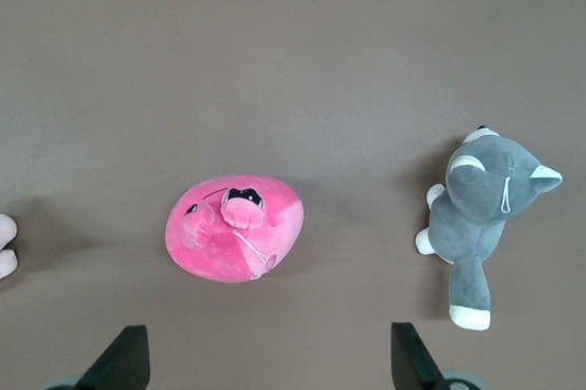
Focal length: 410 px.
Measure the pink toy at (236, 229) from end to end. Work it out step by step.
Physical span: about 17.9 cm
Opposite edges: (166, 229), (300, 229)
Span in pixels = 300 - 166 = 134 px
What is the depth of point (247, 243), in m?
0.507
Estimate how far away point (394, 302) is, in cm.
65.5
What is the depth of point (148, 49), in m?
0.647
